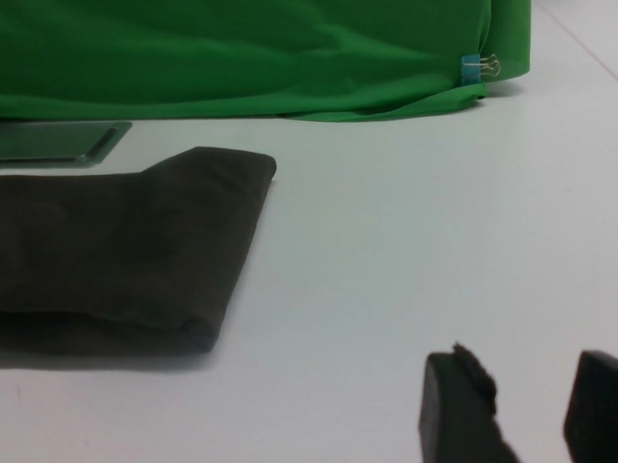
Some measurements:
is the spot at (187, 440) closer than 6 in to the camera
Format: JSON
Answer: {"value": false}
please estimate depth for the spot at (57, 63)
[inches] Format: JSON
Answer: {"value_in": 26.5}
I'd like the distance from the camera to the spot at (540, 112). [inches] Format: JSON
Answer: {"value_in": 24.6}
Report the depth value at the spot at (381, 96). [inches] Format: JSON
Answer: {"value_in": 24.8}
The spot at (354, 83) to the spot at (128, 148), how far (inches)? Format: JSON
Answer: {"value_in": 10.0}
